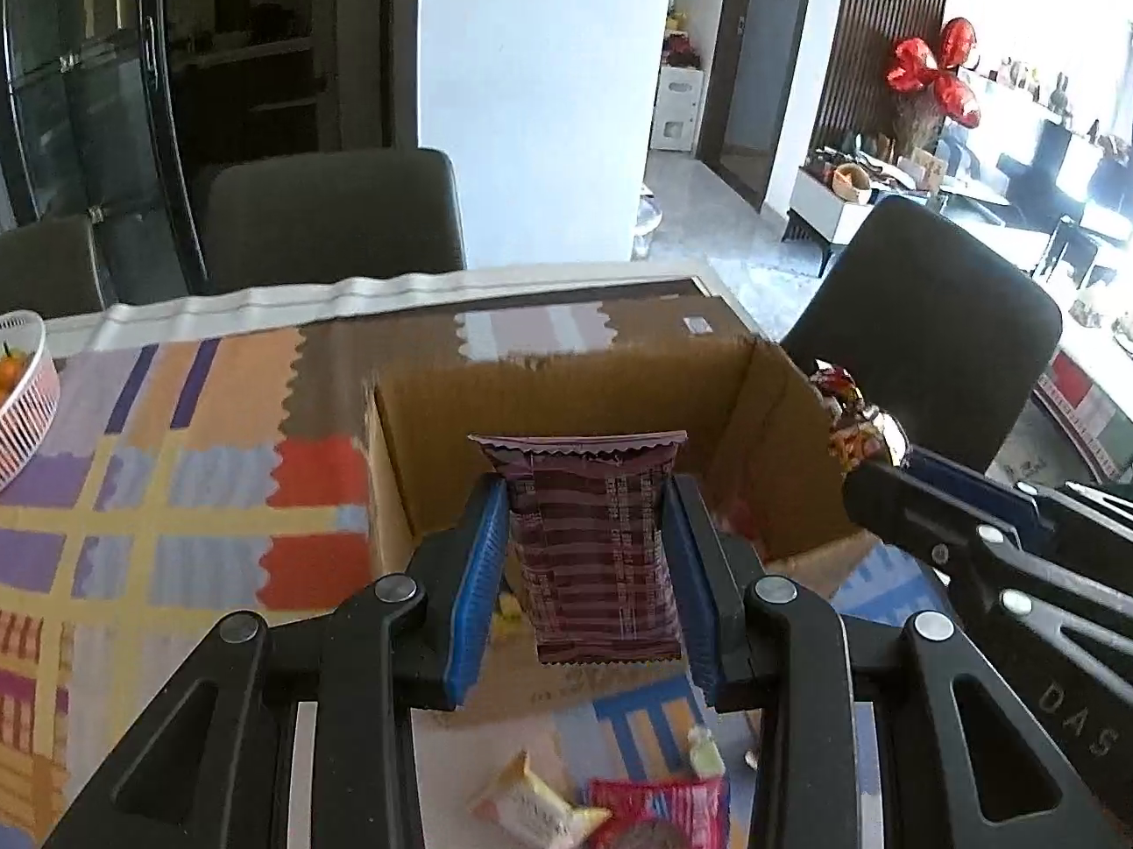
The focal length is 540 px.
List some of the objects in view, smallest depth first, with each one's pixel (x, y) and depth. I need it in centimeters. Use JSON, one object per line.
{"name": "red candy packet", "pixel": [586, 512], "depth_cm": 12.1}
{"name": "cardboard box", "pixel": [756, 449], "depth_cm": 34.0}
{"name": "dark chair", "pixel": [938, 330], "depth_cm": 64.6}
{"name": "dark chair", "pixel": [324, 218], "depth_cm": 65.4}
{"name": "red balloon", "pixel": [958, 36], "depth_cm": 184.4}
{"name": "red balloon", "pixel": [959, 102], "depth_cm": 184.5}
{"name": "red balloon", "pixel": [915, 67], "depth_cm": 189.7}

